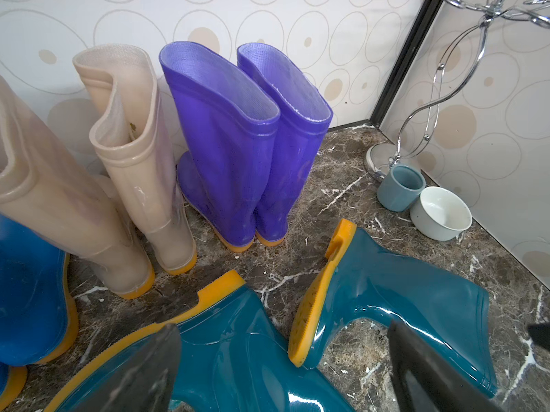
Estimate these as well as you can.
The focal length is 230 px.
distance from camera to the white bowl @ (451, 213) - 51.9 cm
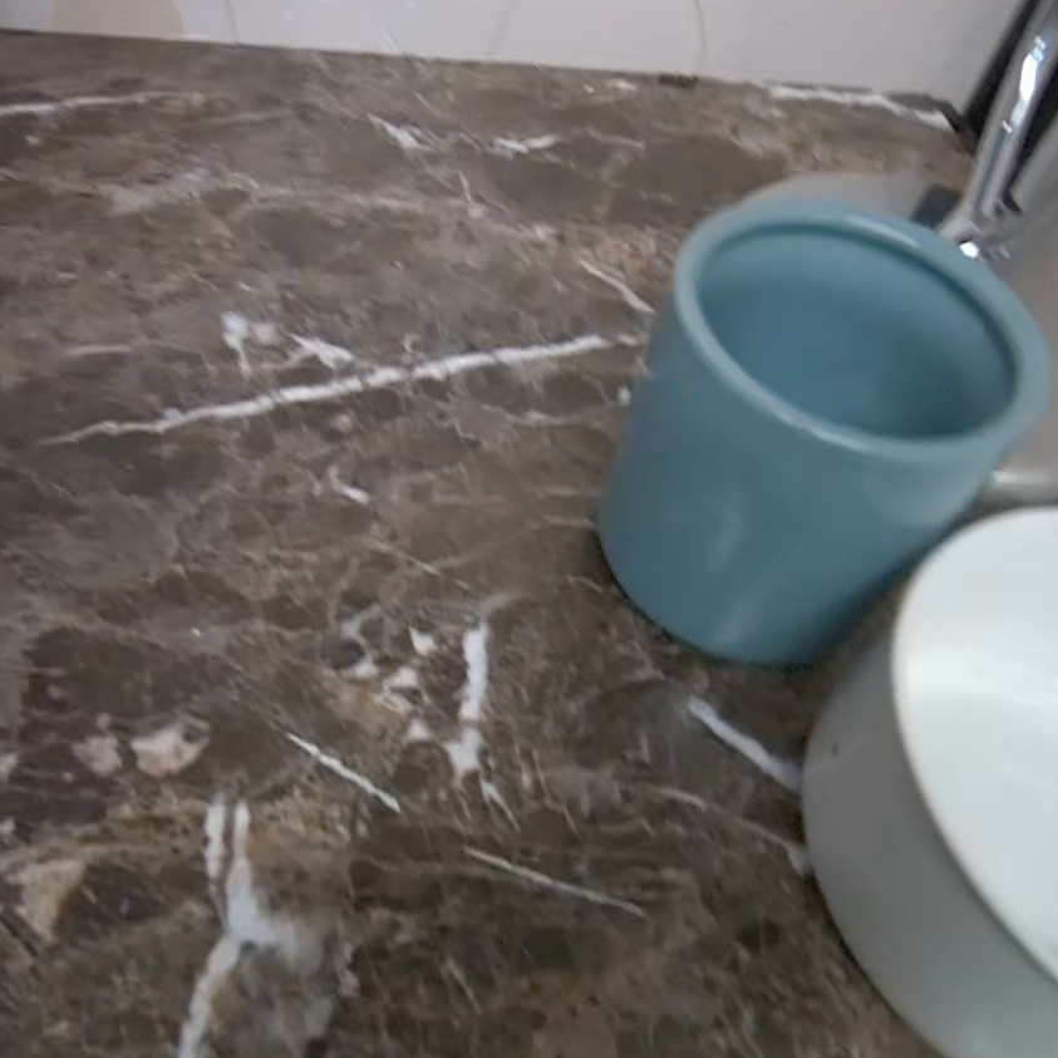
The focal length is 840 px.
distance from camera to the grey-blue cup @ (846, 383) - 20.7 cm
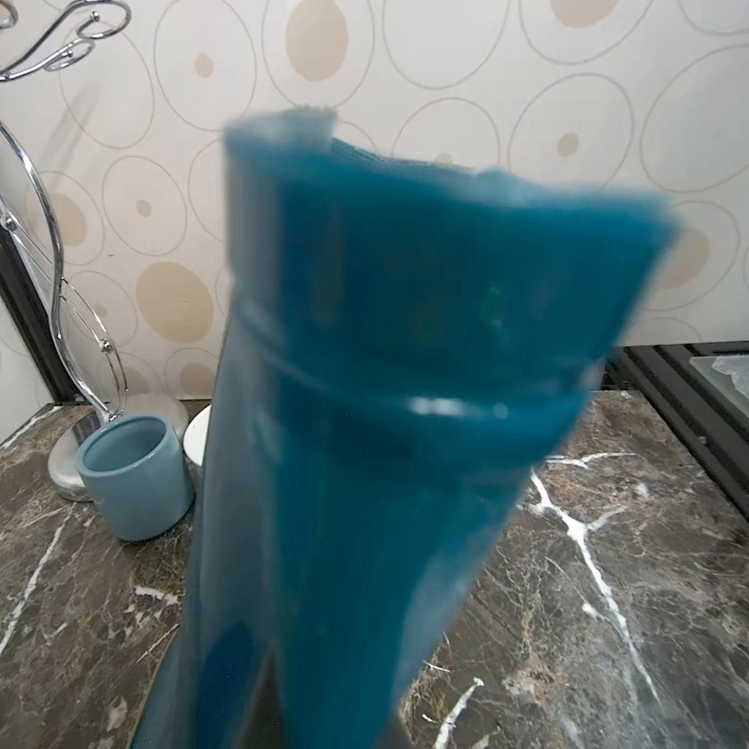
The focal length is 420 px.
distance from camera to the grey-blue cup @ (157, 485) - 32.9 cm
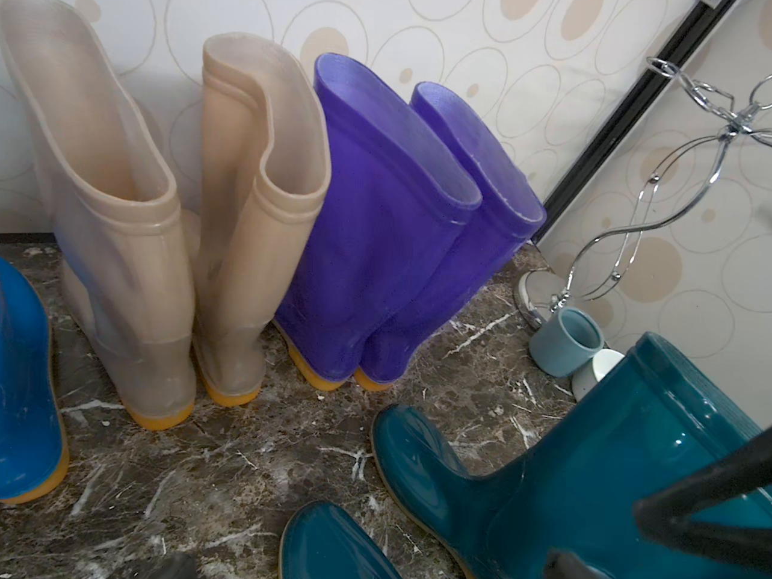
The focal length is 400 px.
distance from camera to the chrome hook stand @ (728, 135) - 47.2 cm
